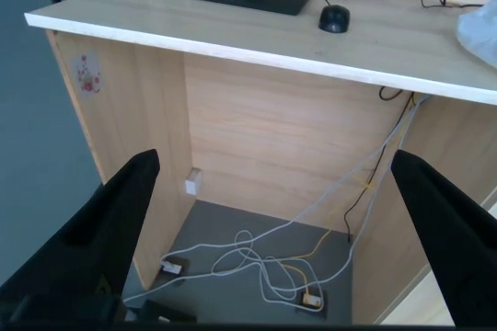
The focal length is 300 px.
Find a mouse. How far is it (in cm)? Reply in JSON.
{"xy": [334, 19], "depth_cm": 47.2}
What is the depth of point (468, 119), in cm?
61.4
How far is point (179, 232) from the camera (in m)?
1.268
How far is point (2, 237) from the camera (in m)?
1.175
